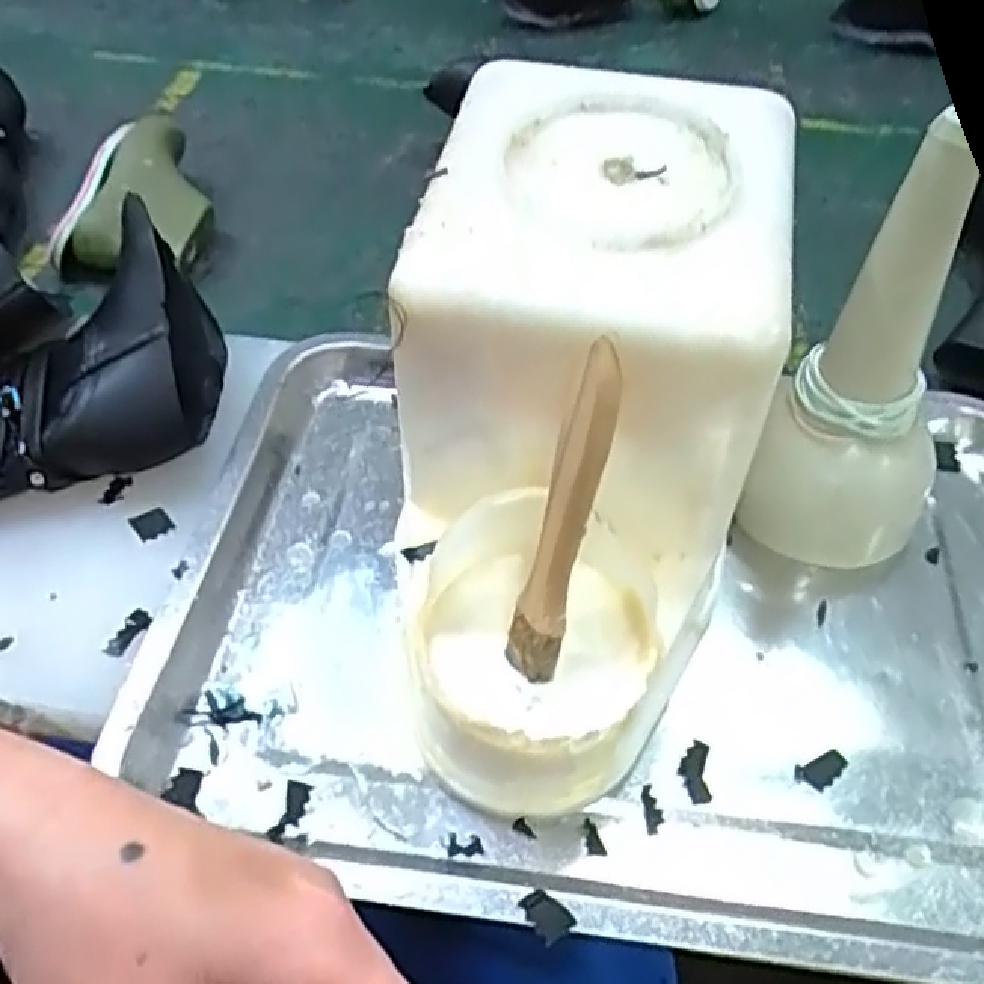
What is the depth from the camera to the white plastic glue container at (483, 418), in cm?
36.3
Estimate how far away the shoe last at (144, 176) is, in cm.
65.3
